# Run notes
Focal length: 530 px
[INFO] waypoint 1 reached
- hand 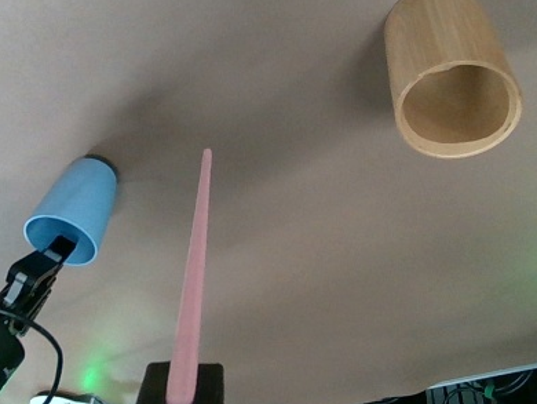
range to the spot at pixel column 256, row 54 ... 0.494 meters.
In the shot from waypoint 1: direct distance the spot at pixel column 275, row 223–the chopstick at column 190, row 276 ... 0.459 meters.
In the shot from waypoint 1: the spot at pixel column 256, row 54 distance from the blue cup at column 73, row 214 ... 0.233 meters.
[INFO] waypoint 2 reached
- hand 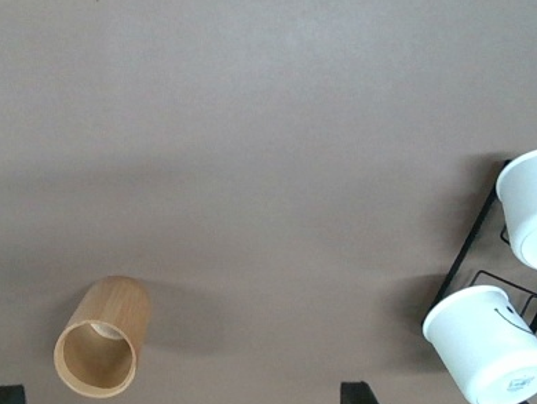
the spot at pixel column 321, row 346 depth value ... 0.660 meters.
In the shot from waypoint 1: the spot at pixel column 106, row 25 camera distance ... 0.482 meters.
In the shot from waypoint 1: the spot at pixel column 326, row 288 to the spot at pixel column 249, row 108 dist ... 0.301 meters.
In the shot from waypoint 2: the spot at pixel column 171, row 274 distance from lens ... 0.620 meters.
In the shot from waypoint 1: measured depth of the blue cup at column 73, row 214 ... 0.506 meters.
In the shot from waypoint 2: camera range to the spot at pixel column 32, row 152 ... 0.571 meters.
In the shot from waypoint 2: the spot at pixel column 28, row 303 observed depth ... 0.609 meters.
